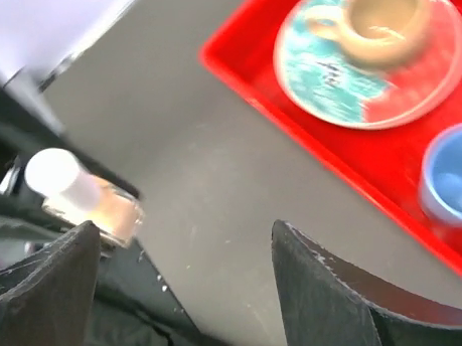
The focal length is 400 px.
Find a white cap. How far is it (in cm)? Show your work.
Location: (56, 175)
Opposite edges: (57, 198), (73, 155)
Apparent size = sqrt((73 - 57)**2 + (198 - 155)**2) = 46 px
Real size ~ 1.6 cm
Depth = focal length * real size / apparent size = 400 * 1.6 / 46 = 13.9 cm
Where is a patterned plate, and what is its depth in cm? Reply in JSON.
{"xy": [344, 96], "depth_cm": 50.3}
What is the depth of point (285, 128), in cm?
46.1
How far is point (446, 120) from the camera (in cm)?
46.8
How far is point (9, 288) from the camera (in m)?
0.083
